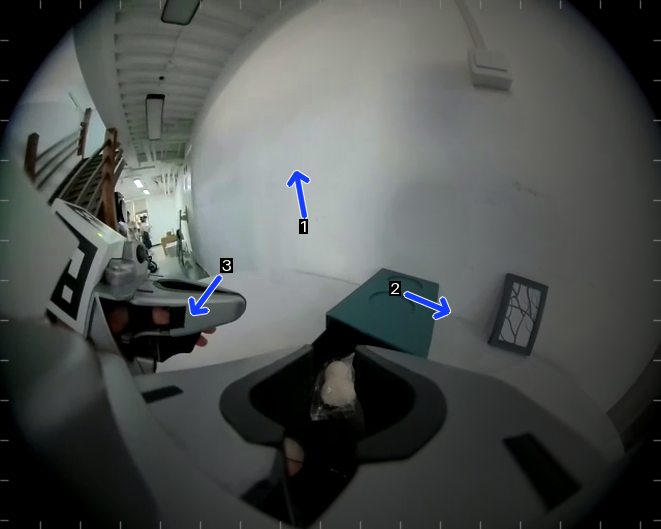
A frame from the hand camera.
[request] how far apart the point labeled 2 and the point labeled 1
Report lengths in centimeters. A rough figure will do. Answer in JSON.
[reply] {"result_cm": 62}
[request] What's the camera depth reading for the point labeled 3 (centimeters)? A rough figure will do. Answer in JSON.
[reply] {"result_cm": 10}
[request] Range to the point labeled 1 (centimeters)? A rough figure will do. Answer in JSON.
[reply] {"result_cm": 48}
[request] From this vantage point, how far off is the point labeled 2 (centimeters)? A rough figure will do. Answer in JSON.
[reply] {"result_cm": 33}
